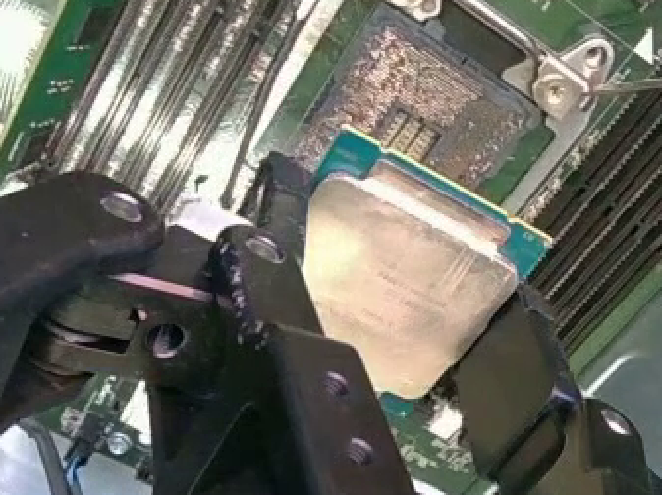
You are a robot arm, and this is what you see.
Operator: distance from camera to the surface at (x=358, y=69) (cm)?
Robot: roughly 20.0 cm
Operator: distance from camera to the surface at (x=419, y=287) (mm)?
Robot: roughly 145 mm
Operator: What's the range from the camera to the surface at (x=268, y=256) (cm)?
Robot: roughly 11.1 cm
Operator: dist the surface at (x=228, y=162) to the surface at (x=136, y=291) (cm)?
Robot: roughly 11.5 cm
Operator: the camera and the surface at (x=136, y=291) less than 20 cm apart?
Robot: yes
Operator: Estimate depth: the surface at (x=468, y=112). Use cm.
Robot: roughly 20.4 cm
